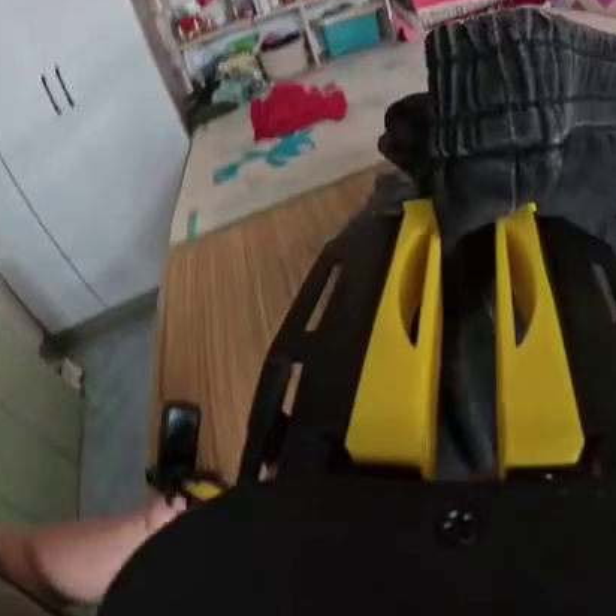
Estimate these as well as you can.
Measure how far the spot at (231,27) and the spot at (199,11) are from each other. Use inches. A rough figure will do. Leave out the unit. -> 10
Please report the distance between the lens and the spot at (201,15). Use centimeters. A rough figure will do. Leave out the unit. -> 227
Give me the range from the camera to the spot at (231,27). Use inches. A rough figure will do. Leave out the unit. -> 89
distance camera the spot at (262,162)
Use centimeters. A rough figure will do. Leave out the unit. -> 156
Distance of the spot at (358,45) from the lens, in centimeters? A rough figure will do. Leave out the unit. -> 233
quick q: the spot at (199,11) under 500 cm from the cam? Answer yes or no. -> Yes
